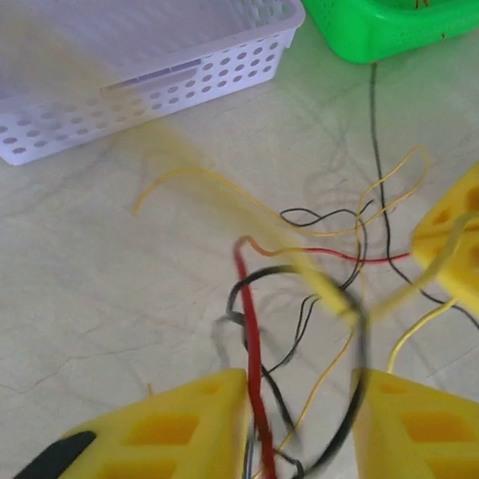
Q: Sideways distance, fingertips to the white basket at column 183, row 54?
1: 0.078 m to the left
2: 0.078 m to the right
A: 1
Q: Sideways distance, fingertips to the green basket at column 364, row 30?
1: 0.059 m to the right
2: 0.059 m to the left
A: 1
Q: how far forward must the claw go to be level with the green basket at column 364, row 30
1: 0.312 m
2: 0.753 m
3: 0.201 m
4: 0.485 m
A: 1
Q: As the gripper's camera sees it, which way, up or down, to aim at the green basket at column 364, row 30?
1: down
2: up
A: 2
Q: In this camera frame, is the white basket at column 183, row 54 above or below where the gripper is pointing, i.e. should it move up or down?
1: down
2: up
A: 2
